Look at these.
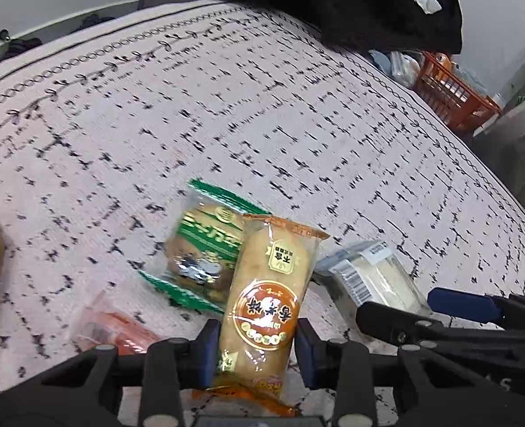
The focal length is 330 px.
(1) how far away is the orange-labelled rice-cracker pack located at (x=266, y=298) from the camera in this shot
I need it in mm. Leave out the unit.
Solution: 131
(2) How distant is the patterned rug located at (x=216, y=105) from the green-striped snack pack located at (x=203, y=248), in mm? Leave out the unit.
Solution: 155
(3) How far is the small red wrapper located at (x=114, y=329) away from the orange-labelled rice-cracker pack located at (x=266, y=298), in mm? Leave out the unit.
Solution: 82
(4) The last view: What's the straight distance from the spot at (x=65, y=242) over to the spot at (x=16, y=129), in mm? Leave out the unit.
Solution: 128
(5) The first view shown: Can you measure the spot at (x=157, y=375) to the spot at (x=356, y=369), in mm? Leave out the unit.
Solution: 53
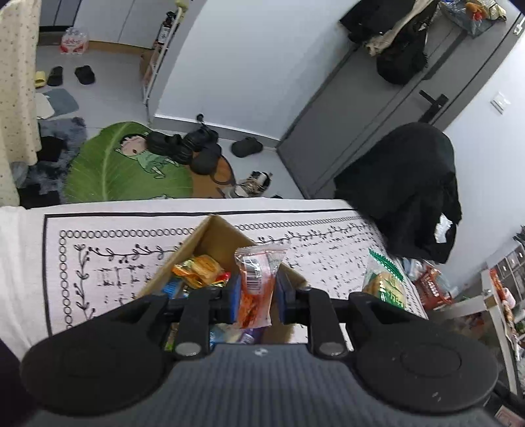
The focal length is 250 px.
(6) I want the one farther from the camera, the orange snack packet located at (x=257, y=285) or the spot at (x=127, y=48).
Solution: spot at (x=127, y=48)
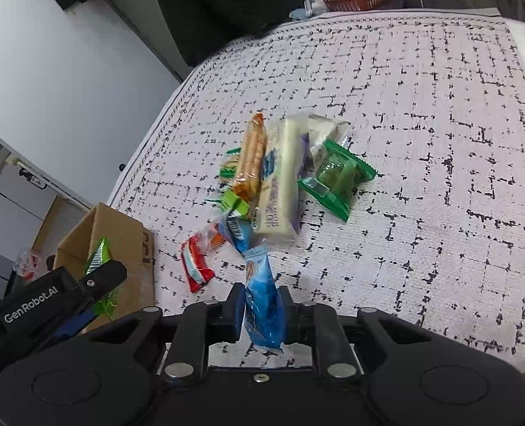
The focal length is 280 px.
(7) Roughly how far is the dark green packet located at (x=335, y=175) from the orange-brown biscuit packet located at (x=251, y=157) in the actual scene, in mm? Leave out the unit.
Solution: 91
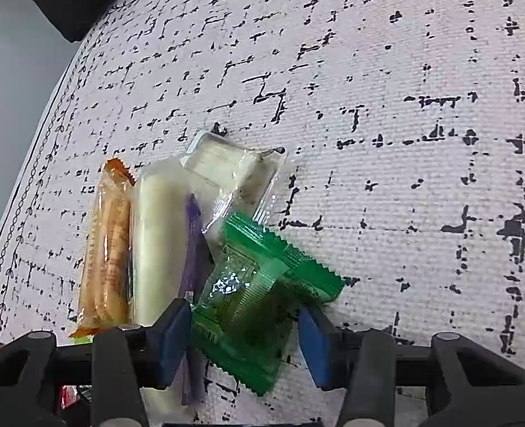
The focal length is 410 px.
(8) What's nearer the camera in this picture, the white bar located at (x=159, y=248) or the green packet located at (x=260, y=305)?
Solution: green packet
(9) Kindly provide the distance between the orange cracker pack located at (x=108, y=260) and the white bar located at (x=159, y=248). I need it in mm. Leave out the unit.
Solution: 41
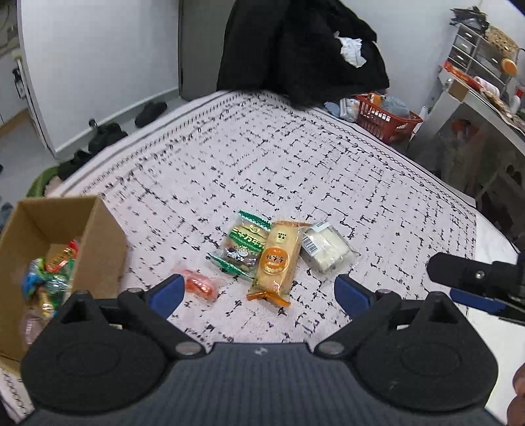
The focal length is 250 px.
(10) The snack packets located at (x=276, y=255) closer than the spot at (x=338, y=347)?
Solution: No
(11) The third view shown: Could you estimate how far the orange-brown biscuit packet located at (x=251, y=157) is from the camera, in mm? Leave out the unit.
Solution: 274
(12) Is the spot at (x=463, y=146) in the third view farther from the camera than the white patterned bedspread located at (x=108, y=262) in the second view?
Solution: No
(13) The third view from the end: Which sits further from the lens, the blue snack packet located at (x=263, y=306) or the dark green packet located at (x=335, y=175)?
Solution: dark green packet
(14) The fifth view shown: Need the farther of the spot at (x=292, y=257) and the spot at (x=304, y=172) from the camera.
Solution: spot at (x=304, y=172)
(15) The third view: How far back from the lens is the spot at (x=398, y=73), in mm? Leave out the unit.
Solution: 283
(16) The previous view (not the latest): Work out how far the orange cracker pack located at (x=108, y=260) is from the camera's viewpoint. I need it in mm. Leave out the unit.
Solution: 204
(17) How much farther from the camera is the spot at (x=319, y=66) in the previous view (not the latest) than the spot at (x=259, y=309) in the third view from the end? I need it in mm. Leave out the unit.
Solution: 92
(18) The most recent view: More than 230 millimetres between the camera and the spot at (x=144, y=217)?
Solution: Yes
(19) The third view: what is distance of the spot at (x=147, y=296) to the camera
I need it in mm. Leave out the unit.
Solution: 299
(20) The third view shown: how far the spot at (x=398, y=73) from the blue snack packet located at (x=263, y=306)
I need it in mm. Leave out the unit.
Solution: 317
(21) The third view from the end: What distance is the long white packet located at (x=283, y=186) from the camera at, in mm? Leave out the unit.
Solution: 242
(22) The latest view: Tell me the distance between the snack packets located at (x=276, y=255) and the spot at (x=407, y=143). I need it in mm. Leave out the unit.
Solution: 572
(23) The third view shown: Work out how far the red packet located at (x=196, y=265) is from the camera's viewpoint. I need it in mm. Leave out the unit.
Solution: 287
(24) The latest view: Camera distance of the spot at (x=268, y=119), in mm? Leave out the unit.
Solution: 475
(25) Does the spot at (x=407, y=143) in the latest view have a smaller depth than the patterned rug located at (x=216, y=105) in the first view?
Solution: No
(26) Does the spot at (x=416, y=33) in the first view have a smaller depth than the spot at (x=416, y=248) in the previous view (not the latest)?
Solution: No
